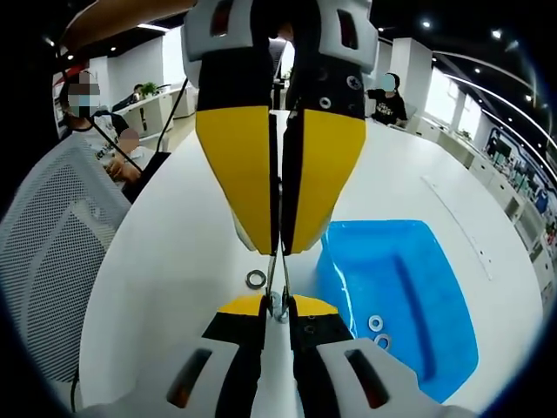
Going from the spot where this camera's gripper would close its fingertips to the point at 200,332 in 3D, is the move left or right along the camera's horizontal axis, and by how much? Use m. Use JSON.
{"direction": "left", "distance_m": 0.068}

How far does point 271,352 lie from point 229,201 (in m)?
0.12

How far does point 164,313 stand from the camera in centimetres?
12.1

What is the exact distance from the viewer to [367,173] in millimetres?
317

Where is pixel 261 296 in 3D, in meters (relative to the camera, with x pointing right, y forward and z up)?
(-0.011, 0.097, -0.048)

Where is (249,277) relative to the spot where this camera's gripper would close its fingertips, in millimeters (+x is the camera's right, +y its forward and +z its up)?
(-32, 33, 3)

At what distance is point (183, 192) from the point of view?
24.4cm

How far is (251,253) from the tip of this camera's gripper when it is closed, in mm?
66

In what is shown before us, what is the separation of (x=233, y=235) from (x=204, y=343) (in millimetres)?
144

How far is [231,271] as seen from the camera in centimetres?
16.2

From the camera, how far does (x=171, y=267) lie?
0.512ft

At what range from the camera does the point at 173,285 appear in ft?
0.47

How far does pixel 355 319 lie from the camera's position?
0.13 meters

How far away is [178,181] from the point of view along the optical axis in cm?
26.3

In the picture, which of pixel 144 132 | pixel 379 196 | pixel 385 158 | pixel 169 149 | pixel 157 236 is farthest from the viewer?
pixel 144 132

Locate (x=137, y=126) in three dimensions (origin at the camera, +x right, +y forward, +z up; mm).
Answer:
(-2838, 2522, 1708)

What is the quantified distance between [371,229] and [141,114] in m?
3.92

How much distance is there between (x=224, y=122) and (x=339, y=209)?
21.3 cm

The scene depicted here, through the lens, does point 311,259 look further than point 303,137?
Yes

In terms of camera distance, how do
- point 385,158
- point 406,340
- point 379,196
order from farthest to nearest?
1. point 385,158
2. point 379,196
3. point 406,340

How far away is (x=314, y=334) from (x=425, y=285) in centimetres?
14.7

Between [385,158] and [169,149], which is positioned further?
[169,149]

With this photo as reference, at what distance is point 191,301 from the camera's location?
134mm

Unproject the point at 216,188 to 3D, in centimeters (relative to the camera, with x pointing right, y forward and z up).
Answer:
(-9.2, 25.3, 3.5)

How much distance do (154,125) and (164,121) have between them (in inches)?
8.62

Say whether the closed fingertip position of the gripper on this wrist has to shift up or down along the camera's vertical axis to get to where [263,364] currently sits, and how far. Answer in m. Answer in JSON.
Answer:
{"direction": "down", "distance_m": 0.051}

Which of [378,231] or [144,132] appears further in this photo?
[144,132]
